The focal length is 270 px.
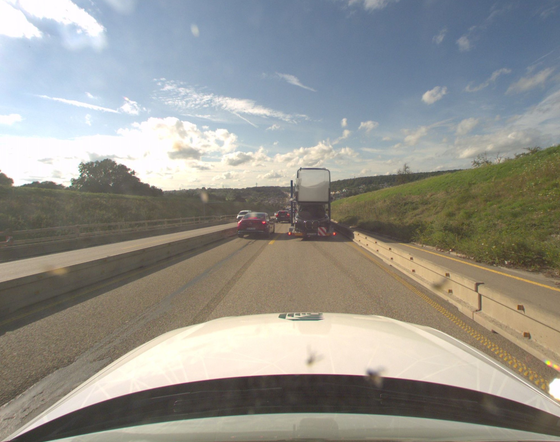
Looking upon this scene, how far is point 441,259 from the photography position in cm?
794

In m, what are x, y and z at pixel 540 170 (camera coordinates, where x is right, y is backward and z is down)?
(13.64, -13.17, -2.60)

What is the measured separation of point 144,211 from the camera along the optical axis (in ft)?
264

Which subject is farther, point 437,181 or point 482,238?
point 437,181

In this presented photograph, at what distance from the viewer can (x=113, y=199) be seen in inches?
2983

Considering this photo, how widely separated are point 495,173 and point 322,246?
63.3ft

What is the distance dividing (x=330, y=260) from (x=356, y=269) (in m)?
1.40

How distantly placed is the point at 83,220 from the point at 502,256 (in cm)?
6476

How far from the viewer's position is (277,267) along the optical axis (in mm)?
7506

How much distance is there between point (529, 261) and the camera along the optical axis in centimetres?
664

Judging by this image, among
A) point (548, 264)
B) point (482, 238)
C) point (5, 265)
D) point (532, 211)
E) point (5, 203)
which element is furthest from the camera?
point (5, 203)

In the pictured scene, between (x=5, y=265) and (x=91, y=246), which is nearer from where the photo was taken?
(x=5, y=265)

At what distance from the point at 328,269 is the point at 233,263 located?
2941 millimetres

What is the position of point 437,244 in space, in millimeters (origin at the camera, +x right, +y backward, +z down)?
(5976, -9904, 862)

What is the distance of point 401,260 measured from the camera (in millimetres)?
6601

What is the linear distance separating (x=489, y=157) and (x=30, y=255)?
71394mm

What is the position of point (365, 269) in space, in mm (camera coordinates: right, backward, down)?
(2171, -6744, 1207)

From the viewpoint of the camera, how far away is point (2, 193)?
161ft

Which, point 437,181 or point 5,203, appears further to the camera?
point 5,203

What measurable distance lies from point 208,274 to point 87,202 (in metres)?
72.6

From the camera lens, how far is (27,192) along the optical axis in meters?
54.2

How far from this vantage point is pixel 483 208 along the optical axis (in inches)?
547

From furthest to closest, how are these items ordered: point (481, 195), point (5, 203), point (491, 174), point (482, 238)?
point (5, 203) > point (491, 174) > point (481, 195) > point (482, 238)
